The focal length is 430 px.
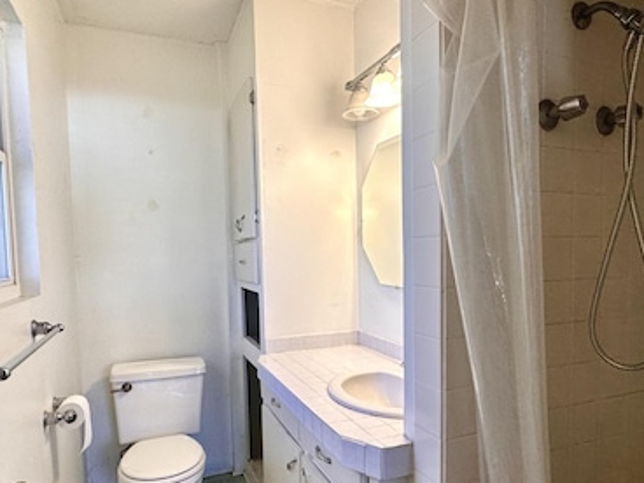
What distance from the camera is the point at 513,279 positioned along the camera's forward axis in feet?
3.03

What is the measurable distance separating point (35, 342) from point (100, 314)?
1108 mm

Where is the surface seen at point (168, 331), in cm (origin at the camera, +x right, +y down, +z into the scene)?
(-89, 54, 250)

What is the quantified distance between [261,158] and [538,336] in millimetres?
1471

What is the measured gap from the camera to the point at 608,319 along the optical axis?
1285 millimetres

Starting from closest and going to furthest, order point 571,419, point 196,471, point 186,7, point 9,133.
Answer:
point 571,419, point 9,133, point 196,471, point 186,7

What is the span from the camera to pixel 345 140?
219 centimetres

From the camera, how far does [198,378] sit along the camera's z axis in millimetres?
2318

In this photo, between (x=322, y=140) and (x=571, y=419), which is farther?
(x=322, y=140)

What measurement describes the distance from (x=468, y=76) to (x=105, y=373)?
233 cm

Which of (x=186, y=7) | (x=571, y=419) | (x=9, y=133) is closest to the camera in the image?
(x=571, y=419)

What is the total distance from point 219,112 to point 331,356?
1.59 m

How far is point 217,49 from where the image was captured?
2655 mm

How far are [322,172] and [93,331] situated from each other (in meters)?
1.52

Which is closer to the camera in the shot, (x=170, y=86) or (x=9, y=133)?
(x=9, y=133)

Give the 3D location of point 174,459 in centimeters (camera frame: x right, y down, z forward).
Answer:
(-67, 100, 190)

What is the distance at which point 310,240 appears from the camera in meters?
2.11

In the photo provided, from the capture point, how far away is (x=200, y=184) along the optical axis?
2599 mm

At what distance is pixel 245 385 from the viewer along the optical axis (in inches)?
96.8

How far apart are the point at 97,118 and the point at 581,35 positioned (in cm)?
225

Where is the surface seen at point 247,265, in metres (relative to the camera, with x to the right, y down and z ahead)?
(-0.39, 0.14, 2.27)

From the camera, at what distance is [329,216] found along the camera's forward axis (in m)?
2.15
